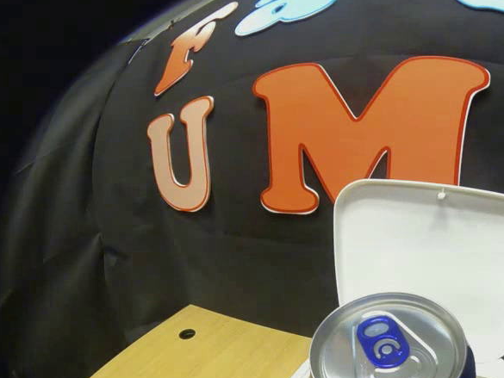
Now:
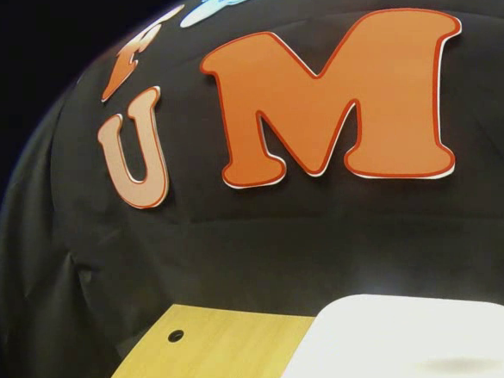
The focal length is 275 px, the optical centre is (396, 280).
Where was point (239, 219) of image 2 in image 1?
[269, 239]
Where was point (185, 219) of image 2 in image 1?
[218, 229]
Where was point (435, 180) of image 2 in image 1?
hidden
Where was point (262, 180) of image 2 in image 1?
[296, 208]
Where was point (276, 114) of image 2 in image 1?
[317, 150]
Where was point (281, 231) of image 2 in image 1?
[305, 256]
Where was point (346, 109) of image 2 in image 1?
[378, 155]
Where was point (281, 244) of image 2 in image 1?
[303, 269]
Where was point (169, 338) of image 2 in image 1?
[179, 335]
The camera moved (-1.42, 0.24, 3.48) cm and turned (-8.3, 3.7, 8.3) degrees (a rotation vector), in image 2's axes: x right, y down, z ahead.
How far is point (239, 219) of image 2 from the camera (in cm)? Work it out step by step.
Same point in image 1: (269, 239)
Lens distortion: too large to triangulate
Estimated depth ~ 39.3 cm
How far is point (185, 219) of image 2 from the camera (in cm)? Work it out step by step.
Same point in image 1: (218, 229)
Lens distortion: too large to triangulate
Estimated depth ~ 39.3 cm
